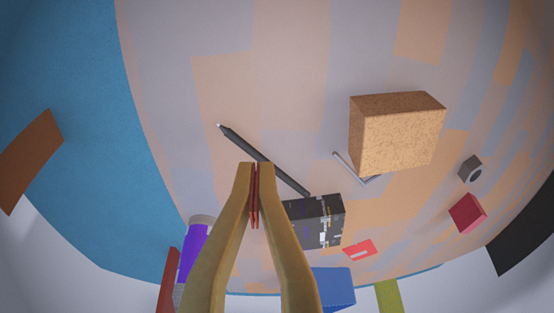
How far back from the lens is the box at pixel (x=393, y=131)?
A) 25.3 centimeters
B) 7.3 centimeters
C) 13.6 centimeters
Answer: C
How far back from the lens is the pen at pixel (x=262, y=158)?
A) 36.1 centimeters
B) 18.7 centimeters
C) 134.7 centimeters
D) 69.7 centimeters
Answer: B
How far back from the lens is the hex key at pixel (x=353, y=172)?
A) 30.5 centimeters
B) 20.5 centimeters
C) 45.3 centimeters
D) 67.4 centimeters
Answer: B
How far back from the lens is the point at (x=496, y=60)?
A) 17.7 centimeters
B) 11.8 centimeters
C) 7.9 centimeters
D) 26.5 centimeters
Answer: B
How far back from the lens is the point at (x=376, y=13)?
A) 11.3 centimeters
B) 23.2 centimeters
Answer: A
